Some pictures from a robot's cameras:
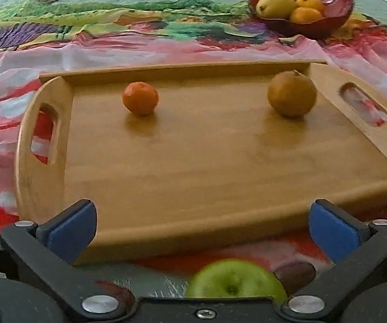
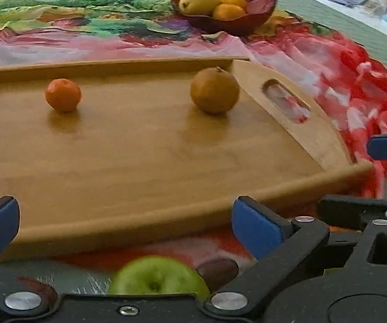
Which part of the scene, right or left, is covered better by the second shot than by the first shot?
right
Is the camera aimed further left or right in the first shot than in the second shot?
left
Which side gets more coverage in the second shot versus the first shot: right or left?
right
